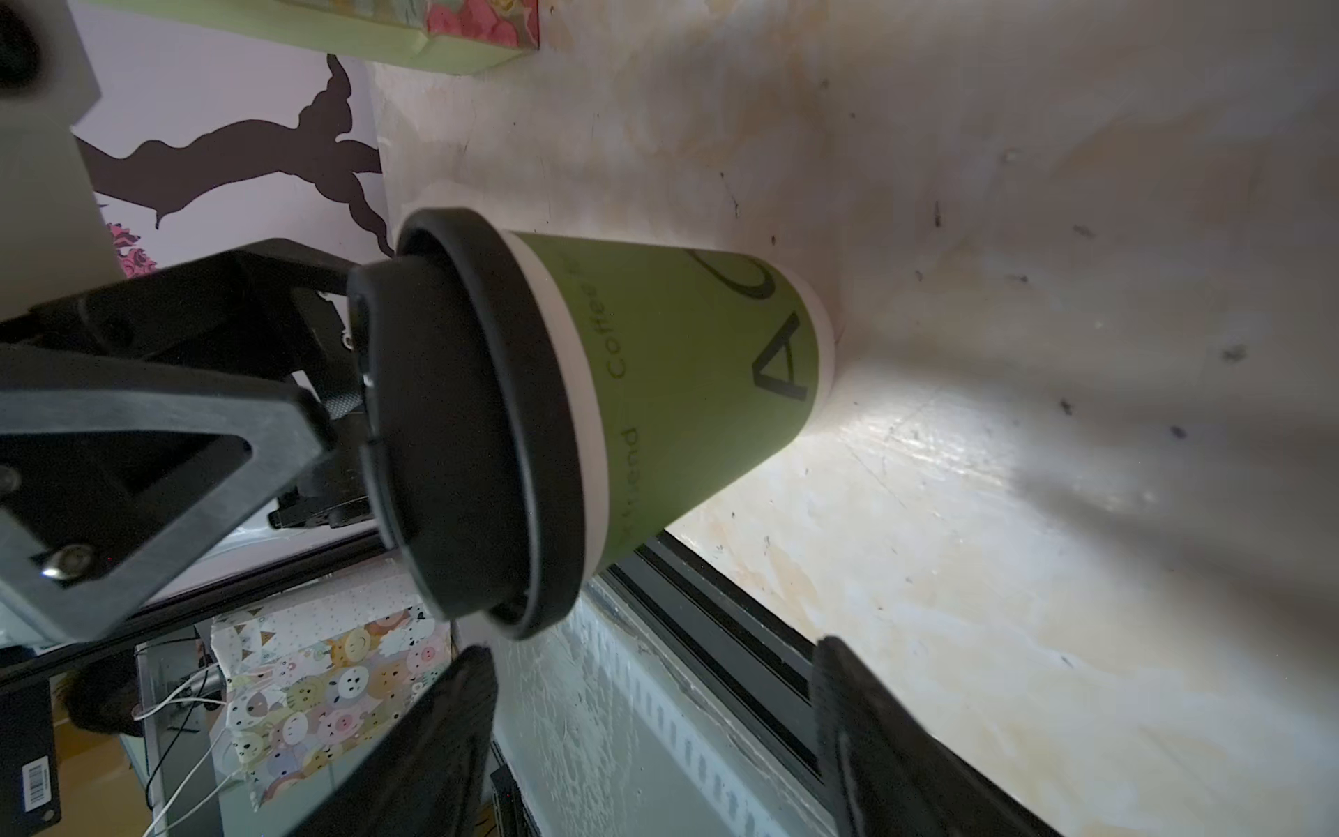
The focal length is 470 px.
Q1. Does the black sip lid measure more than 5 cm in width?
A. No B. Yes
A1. A. No

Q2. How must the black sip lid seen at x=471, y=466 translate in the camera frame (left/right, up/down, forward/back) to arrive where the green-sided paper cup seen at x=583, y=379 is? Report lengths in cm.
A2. Right: 1.9 cm / up: 1.5 cm / forward: 0.3 cm

